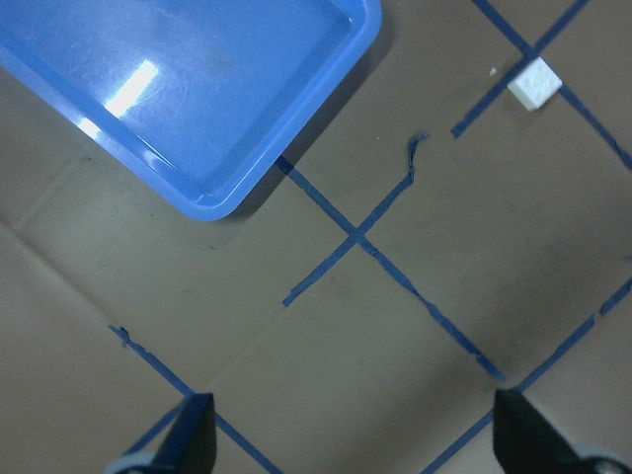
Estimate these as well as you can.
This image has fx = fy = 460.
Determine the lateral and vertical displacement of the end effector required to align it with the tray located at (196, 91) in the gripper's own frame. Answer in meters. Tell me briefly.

Go 0.130 m to the left and 0.171 m up.

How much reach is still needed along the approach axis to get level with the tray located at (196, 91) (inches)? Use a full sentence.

To be level with the tray located at (196, 91), the gripper must still advance 11.6 in.

